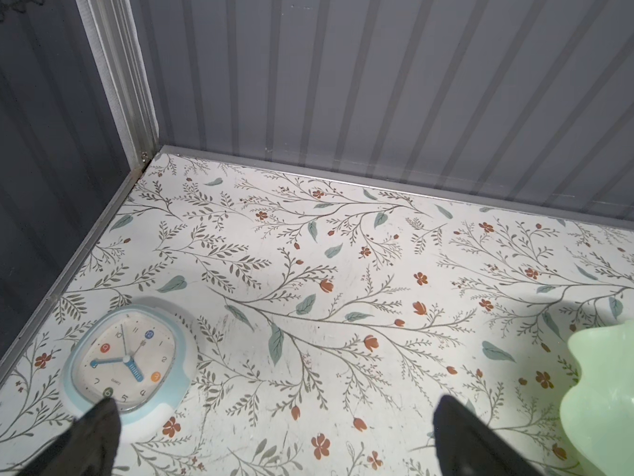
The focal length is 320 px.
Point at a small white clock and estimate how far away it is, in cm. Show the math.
Position in the image: (132, 359)
Edges: (80, 339), (181, 400)
Size in the image = √((181 - 80)² + (400 - 339)²) = 118 px
Actual size ≈ 10.1 cm
Depth = focal length · actual size / size in the image = 320 · 10.1 / 118 = 27.4 cm
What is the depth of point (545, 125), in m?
0.424
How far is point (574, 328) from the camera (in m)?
0.352
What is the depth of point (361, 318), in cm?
34.4
